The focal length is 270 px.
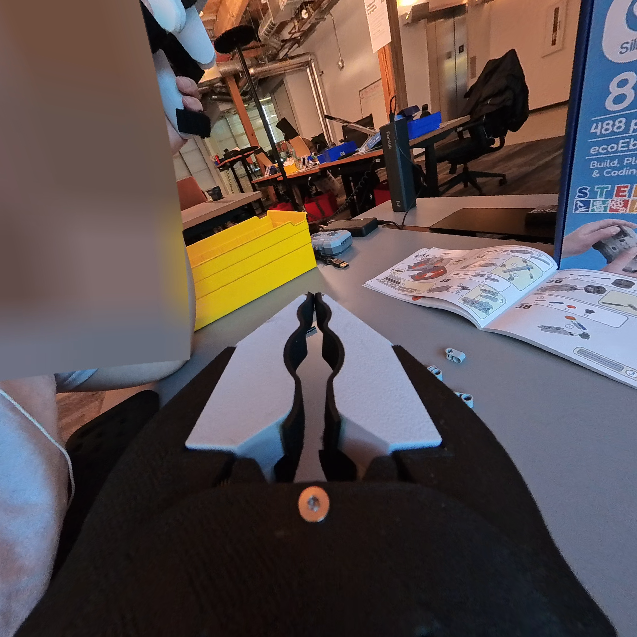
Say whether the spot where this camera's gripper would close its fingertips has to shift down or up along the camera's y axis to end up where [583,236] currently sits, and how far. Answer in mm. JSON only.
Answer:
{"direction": "up", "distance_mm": 64}

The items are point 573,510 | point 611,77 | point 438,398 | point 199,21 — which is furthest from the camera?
point 199,21

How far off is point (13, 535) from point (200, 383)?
0.175 meters

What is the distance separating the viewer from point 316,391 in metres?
0.261

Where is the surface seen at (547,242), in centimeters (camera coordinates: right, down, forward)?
(30.5, -10.1, 35.5)

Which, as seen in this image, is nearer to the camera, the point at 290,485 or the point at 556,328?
the point at 290,485

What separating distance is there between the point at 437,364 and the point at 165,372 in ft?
1.078

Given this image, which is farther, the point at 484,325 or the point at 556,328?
the point at 484,325

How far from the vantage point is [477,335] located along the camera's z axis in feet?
0.832

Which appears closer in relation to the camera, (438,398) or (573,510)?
(438,398)

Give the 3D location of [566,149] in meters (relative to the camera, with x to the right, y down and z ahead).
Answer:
(0.213, -0.145, 0.230)

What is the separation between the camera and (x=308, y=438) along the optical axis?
0.221 m

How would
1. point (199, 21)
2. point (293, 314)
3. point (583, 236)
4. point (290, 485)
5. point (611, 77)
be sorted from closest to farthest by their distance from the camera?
point (290, 485) → point (293, 314) → point (611, 77) → point (583, 236) → point (199, 21)

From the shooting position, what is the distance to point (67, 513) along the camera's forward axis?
209 mm

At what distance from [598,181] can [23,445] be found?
468mm

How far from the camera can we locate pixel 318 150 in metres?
4.366

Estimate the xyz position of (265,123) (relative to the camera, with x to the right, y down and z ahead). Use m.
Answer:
(-0.547, -2.027, 2.780)

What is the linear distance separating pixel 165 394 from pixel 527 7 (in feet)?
26.992

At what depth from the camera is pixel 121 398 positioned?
0.360 meters

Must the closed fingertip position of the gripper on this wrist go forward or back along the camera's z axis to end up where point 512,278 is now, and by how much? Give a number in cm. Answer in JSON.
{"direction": "forward", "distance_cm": 12.4}

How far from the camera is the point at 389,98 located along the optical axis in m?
2.993

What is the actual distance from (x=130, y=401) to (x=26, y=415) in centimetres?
13.3

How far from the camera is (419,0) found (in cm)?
448.4

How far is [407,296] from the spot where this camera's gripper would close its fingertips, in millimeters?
218

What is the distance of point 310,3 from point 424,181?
402.3cm

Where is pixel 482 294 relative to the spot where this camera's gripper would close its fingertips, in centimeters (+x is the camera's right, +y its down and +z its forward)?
(16.7, -1.1, 11.7)

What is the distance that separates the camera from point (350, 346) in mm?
95
